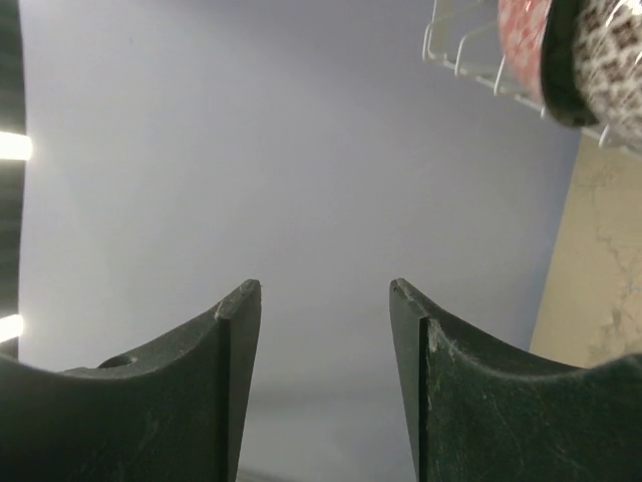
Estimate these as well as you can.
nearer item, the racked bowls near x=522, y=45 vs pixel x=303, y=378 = The racked bowls near x=522, y=45
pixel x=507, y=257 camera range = 23.1 inches
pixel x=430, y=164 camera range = 23.2 inches
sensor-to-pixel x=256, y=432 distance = 29.3 inches
